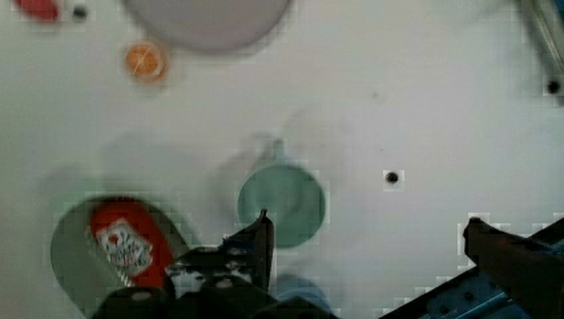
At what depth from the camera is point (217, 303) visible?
0.095m

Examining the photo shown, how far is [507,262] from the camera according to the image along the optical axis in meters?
0.140

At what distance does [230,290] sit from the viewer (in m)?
0.098

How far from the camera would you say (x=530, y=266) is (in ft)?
0.418

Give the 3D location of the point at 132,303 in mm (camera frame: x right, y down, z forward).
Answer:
(-35, 33, 92)

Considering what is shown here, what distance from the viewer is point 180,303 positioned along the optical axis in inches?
3.96

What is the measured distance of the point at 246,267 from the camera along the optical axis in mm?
113

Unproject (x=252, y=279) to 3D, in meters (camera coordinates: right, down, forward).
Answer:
(-0.010, 0.034, 0.111)

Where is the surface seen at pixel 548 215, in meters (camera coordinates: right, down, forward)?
(0.308, 0.071, 0.483)

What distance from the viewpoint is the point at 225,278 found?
104 millimetres

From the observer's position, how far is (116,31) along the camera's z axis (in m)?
0.460

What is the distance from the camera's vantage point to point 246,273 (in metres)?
0.111
